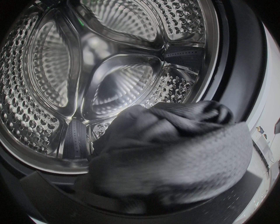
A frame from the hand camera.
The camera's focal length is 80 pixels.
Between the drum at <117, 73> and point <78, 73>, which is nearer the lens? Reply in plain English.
Point <78, 73> is in front.
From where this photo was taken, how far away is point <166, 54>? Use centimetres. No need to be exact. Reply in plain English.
About 21 cm from the camera.
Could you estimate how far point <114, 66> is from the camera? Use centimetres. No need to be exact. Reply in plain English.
21 cm or so.
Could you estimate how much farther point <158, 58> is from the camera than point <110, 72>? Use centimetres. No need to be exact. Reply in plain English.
The gap is 4 cm.
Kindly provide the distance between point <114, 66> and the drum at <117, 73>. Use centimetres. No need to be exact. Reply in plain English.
Just about 3 cm.
